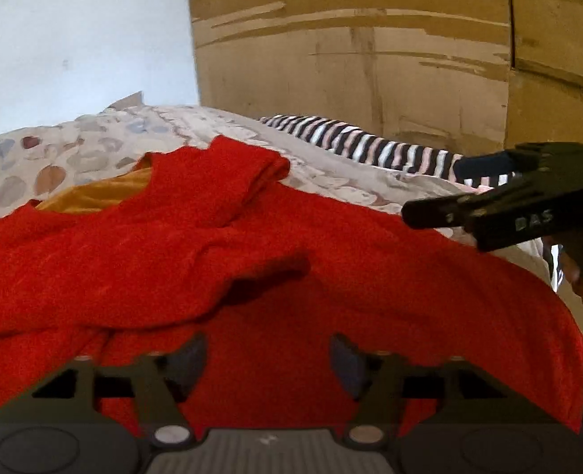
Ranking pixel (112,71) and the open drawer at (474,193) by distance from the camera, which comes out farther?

no open drawer in view

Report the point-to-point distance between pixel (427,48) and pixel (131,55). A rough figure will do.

around 118 cm

